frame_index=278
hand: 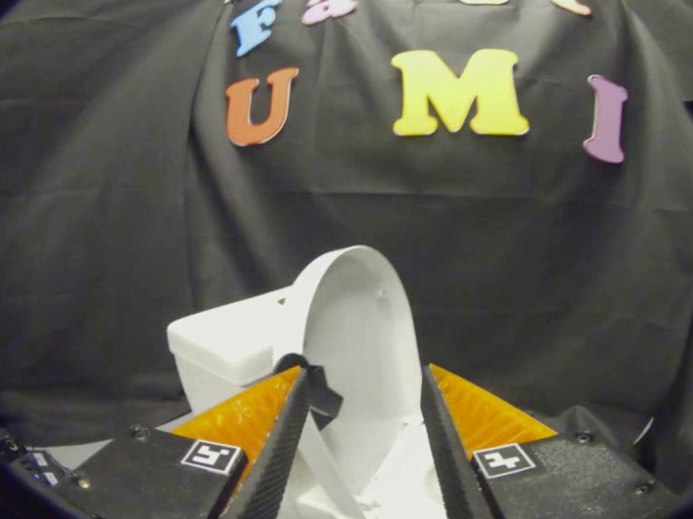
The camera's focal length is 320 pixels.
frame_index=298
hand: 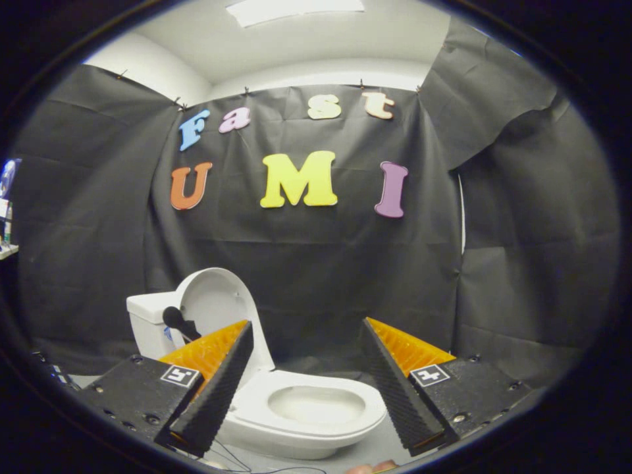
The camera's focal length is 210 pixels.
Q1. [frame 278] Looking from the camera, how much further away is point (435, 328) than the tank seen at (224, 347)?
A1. It's 75.1 centimetres farther away.

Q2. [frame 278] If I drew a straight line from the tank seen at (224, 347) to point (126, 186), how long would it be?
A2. That's roughly 99.6 centimetres.

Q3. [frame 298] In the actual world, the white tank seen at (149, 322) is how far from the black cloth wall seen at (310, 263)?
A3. roughly 82.5 centimetres

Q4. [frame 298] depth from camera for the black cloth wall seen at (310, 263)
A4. Approximately 105.3 centimetres.

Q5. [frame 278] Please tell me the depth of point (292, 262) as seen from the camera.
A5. Depth: 115.1 centimetres.

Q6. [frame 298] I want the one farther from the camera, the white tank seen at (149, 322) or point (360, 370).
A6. That would be point (360, 370).

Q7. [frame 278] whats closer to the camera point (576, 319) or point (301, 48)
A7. The closer one is point (576, 319).

